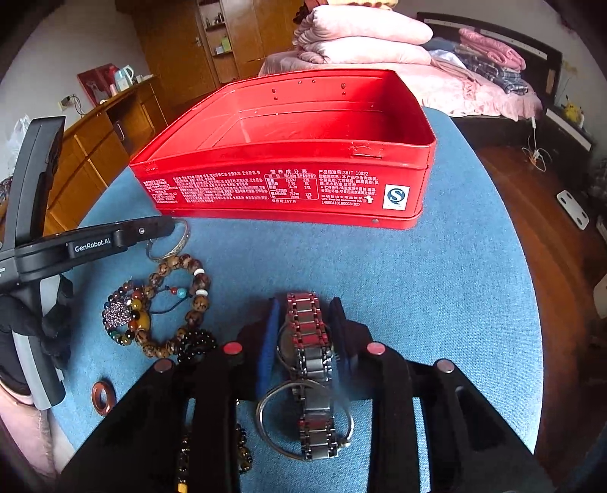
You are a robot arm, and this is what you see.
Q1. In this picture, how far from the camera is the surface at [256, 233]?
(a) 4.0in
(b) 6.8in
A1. (b) 6.8in

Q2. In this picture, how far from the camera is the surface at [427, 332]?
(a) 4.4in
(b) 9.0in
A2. (a) 4.4in

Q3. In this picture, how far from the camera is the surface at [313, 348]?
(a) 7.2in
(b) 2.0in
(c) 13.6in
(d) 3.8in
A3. (d) 3.8in

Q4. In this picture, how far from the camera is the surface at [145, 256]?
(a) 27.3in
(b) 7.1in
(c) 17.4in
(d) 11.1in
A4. (b) 7.1in

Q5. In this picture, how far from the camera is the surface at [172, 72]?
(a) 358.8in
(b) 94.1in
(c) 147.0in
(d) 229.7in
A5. (b) 94.1in

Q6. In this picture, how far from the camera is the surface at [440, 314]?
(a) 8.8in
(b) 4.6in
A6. (b) 4.6in

